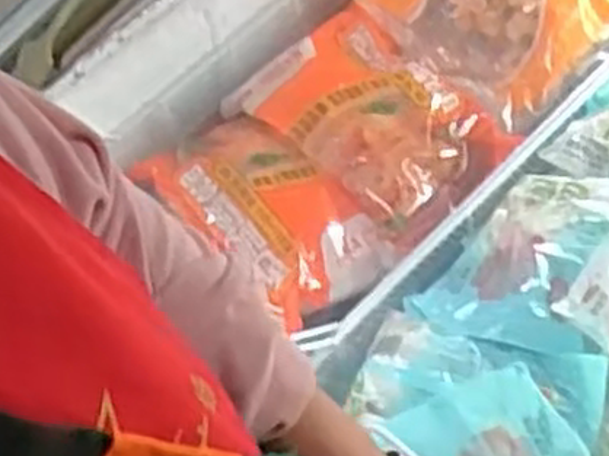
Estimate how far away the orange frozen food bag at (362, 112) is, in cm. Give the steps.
Opposite edges: (293, 47), (465, 197)
True size ≈ 24.1 cm
Apparent size = √((465 − 293)² + (197 − 47)²) = 228 px
Focal length ≈ 1060 px
Depth = focal length × true size ÷ apparent size = 1060 × 24.1 ÷ 228 = 112.0 cm
